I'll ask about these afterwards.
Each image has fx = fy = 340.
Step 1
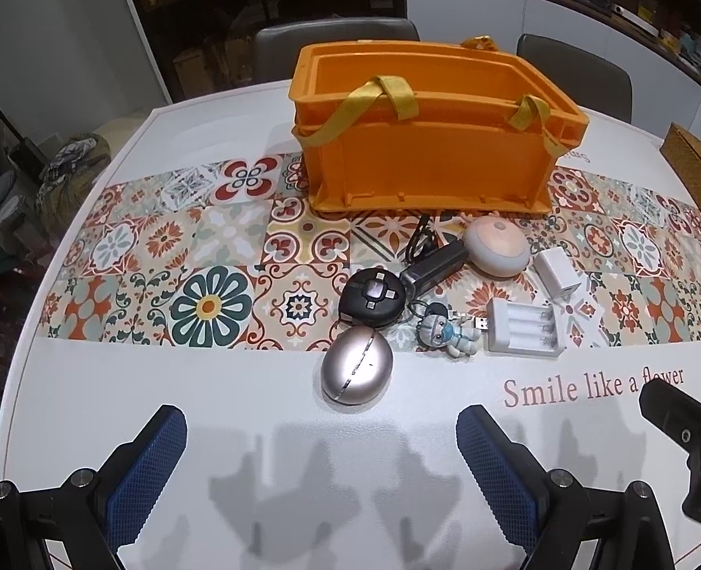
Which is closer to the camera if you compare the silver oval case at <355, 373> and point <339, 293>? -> silver oval case at <355, 373>
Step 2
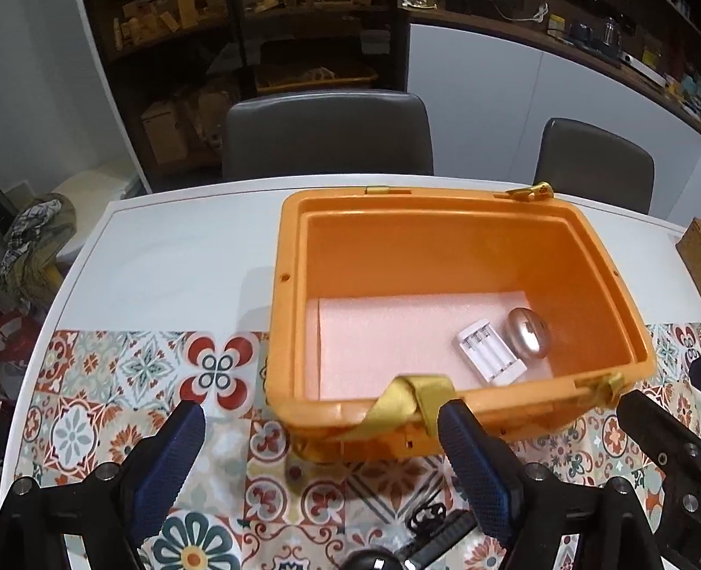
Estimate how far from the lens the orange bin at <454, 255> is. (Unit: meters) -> 0.33
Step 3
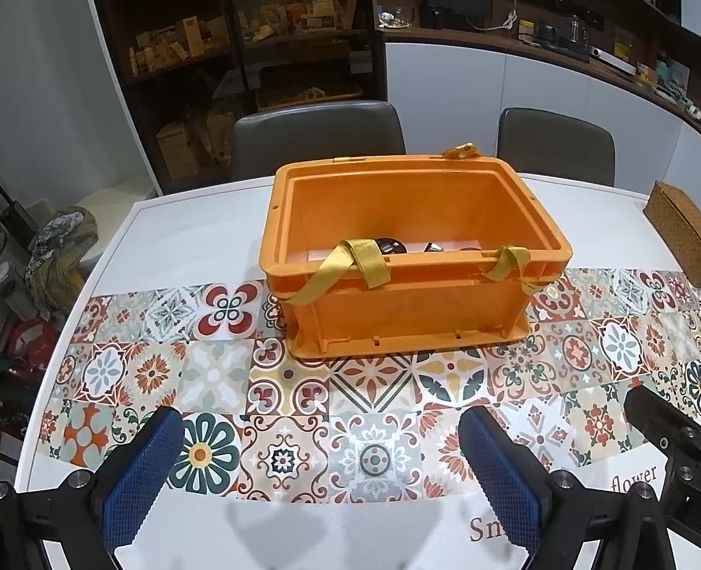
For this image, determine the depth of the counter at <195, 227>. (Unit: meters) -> 0.57
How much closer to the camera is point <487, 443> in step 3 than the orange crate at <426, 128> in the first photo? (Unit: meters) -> 0.18
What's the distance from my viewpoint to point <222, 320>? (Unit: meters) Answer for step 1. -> 0.30
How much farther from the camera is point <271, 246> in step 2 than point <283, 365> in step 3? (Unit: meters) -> 0.07
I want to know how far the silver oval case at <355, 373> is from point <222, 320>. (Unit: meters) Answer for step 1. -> 0.14
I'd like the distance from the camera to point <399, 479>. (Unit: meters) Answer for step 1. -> 0.22
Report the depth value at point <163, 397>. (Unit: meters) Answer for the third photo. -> 0.34
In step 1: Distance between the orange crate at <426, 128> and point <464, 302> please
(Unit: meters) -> 0.16
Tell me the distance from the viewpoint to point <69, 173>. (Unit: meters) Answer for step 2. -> 1.14
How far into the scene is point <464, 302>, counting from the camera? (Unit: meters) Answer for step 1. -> 0.30
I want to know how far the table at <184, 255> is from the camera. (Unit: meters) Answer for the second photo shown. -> 0.43
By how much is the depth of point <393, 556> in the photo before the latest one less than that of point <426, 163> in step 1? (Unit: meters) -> 0.11
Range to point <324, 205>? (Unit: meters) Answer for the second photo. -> 0.28
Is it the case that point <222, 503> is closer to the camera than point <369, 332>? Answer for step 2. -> yep
